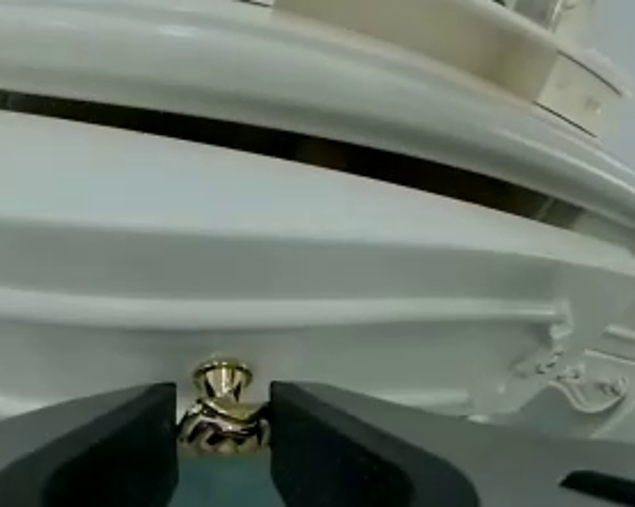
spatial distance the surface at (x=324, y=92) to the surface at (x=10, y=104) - 10.3 cm
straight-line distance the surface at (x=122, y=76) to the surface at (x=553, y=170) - 18.2 cm
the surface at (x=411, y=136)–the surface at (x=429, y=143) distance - 0.9 cm
